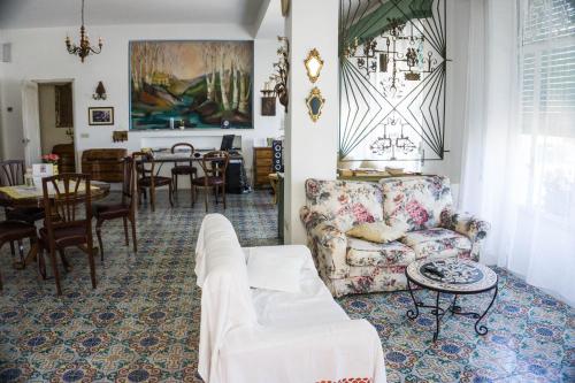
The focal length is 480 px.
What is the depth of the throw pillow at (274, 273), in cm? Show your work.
Opposite edges: (247, 267), (302, 267)
Actual size ~ 35.5 cm
Apparent size = 302 - 247 = 55 px
Distance = focal length * actual size / apparent size = 480 * 35.5 / 55 = 309.8 cm
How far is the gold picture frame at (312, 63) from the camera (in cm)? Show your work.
Opposite edges: (310, 50), (318, 78)
Actual size ~ 28.4 cm
Apparent size = sqrt((318 - 310)**2 + (78 - 50)**2) = 29 px
Distance = focal length * actual size / apparent size = 480 * 28.4 / 29 = 470.1 cm
